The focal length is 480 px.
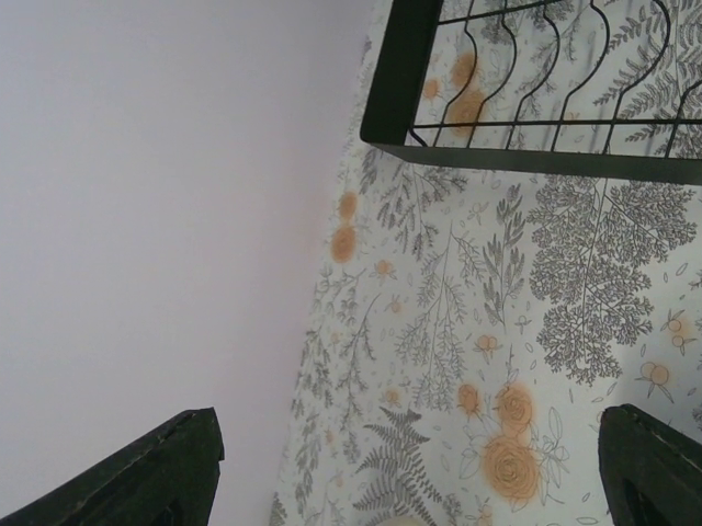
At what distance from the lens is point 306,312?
52.0 cm

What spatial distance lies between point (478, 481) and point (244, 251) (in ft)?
0.943

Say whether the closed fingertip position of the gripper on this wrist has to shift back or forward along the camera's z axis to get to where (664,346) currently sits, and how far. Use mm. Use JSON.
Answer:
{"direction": "forward", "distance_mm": 163}

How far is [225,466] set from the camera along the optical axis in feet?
1.588

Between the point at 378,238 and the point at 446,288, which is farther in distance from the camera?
the point at 378,238

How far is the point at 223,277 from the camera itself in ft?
1.490

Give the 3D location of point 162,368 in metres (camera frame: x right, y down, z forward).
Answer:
(-0.163, 0.092, 0.432)

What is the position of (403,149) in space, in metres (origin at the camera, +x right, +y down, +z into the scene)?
(0.040, -0.086, 0.358)

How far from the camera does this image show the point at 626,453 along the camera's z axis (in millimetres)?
78

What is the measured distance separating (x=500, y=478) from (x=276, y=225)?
0.305m

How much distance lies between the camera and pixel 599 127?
304mm

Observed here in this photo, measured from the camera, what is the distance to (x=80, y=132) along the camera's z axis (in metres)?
0.366

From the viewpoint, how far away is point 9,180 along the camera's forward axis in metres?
0.344

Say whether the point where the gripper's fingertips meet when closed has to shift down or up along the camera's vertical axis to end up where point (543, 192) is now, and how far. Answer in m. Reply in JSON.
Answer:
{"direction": "up", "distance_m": 0.085}

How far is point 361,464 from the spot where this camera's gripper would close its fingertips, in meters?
0.367

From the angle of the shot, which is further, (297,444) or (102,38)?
(297,444)

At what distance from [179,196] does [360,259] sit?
172 millimetres

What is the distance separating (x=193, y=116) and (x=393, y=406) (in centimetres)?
30.1

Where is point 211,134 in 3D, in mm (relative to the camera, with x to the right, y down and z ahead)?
(-121, -113, 427)

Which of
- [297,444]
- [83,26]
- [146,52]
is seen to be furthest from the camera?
[297,444]

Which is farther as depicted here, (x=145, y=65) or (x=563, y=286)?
(x=145, y=65)

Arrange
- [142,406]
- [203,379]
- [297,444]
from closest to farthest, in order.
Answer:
[142,406], [203,379], [297,444]

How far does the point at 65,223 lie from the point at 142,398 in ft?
0.520

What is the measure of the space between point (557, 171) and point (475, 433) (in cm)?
19.8

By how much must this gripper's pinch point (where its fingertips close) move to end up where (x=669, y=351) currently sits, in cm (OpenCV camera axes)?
(17.2, 1.7, 16.1)

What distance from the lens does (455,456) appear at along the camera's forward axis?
0.356m

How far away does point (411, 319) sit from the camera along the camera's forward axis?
0.409m
